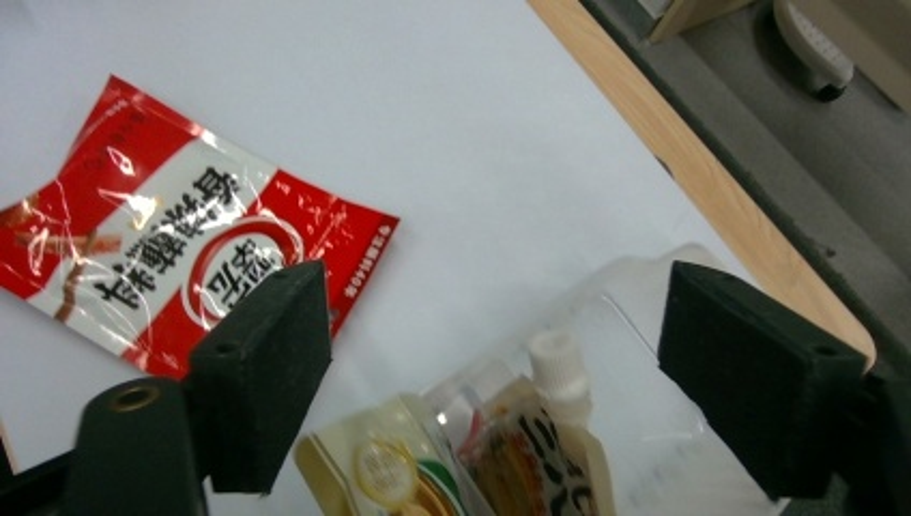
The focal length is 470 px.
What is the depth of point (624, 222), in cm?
38.9
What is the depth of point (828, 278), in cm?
124.0
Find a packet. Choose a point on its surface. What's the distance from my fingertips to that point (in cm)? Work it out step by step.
Where the fingertips would meet: pixel (491, 284), depth ≈ 11.2 cm
Packet: pixel (142, 241), depth ≈ 29.2 cm
Forward = object depth - fingertip depth = 29.2 - 11.2 = 18.0 cm
Right of the fingertips ≈ -20.5 cm
Down from the fingertips ≈ -1.6 cm
Straight-line distance = sqrt(forward^2 + right^2 + down^2) = sqrt(18.0^2 + (-20.5)^2 + (-1.6)^2) = 27.3 cm
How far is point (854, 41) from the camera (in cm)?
108.6
